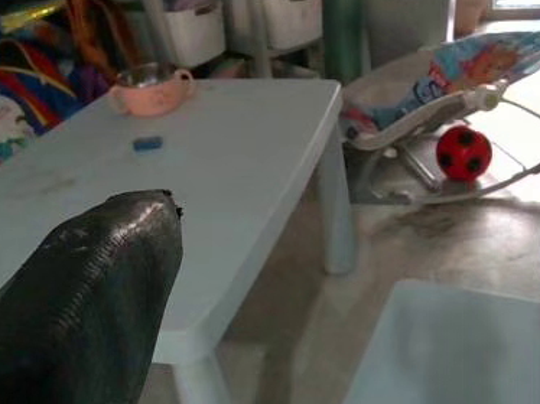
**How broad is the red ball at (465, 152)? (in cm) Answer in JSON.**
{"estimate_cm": 14.1}

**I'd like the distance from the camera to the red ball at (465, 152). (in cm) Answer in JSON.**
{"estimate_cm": 143.4}

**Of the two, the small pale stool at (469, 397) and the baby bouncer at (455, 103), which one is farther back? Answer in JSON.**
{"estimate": "baby bouncer"}

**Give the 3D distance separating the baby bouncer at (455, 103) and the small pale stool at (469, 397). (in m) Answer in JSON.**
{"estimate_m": 0.844}

